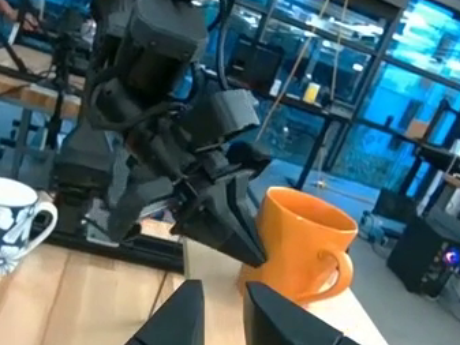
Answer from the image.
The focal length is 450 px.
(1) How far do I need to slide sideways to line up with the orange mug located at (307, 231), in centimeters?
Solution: The side offset from the fingertips to the orange mug located at (307, 231) works out to 8.4 centimeters to the right.
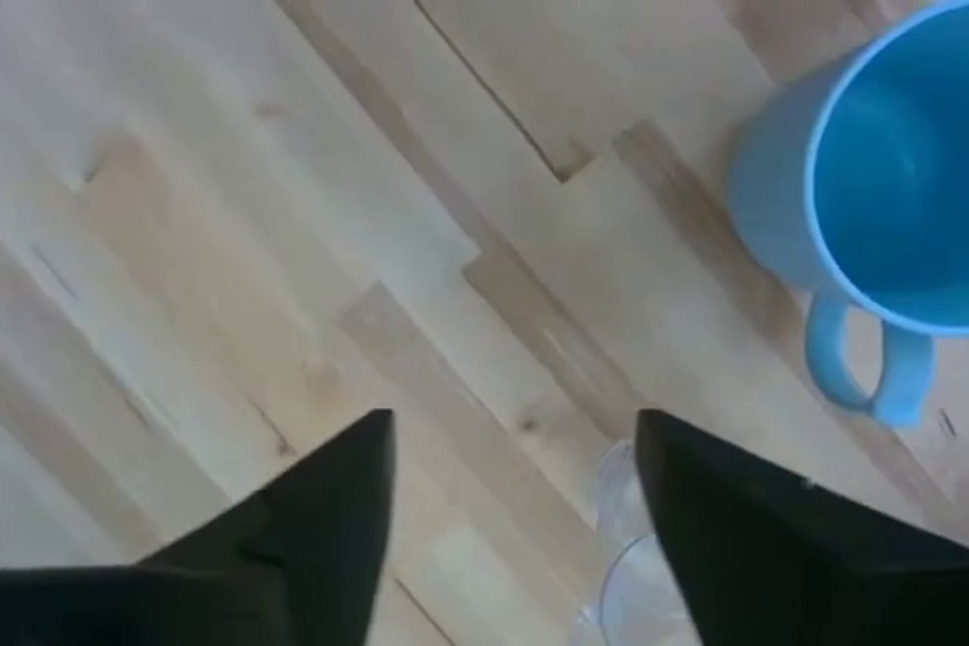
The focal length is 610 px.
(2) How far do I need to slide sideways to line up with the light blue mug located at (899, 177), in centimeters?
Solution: The side offset from the fingertips to the light blue mug located at (899, 177) works out to 15.4 centimeters to the right.
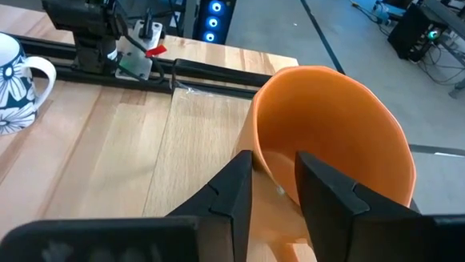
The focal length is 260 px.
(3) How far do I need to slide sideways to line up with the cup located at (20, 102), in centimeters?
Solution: The side offset from the fingertips to the cup located at (20, 102) works out to 29.4 centimeters to the left.
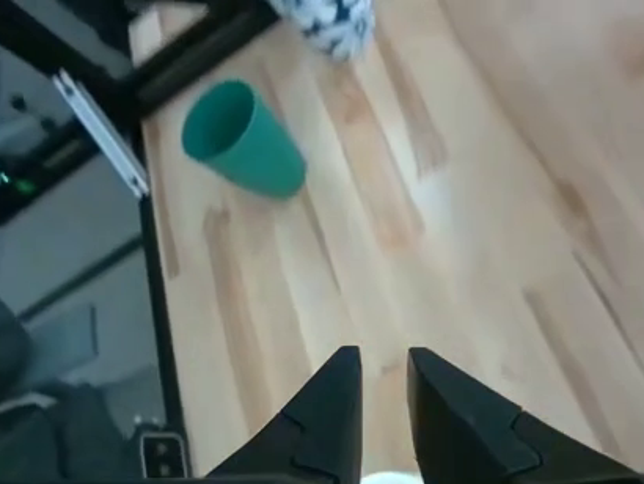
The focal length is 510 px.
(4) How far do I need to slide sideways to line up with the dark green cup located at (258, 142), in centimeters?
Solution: The side offset from the fingertips to the dark green cup located at (258, 142) works out to 8.4 centimeters to the left.
